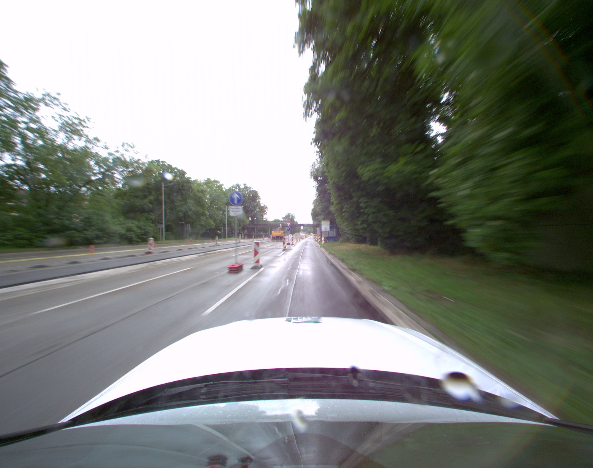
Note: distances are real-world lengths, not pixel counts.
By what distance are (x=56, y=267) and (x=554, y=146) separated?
17882 millimetres

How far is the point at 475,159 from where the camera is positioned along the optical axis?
4.78 metres

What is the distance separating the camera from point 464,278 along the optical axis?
6.08m

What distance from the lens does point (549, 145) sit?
12.7 ft

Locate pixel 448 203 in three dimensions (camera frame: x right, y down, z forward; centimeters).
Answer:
(404, -78, 607)

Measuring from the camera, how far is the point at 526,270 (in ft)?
23.0

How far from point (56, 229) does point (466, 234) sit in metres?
32.1

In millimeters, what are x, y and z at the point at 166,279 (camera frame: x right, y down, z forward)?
(-4713, 1636, 7818)

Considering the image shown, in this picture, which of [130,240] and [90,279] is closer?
[90,279]

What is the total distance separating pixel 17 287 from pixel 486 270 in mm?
14677

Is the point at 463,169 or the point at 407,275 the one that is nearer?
the point at 463,169

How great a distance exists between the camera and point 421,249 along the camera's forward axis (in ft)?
35.8

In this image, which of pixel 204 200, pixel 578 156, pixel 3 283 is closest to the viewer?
pixel 578 156

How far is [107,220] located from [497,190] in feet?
114

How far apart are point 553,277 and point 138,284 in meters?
12.1

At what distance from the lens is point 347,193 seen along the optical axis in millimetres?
11443

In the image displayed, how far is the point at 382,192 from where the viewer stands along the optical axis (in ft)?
33.0

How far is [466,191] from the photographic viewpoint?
15.8 feet

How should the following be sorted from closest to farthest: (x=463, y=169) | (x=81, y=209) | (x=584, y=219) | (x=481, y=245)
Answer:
(x=481, y=245)
(x=463, y=169)
(x=584, y=219)
(x=81, y=209)

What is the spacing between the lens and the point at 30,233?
20593mm

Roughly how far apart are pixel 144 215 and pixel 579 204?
1803 inches

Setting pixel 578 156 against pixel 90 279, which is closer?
pixel 578 156

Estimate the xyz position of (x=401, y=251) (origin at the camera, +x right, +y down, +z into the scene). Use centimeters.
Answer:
(492, 91, 1079)
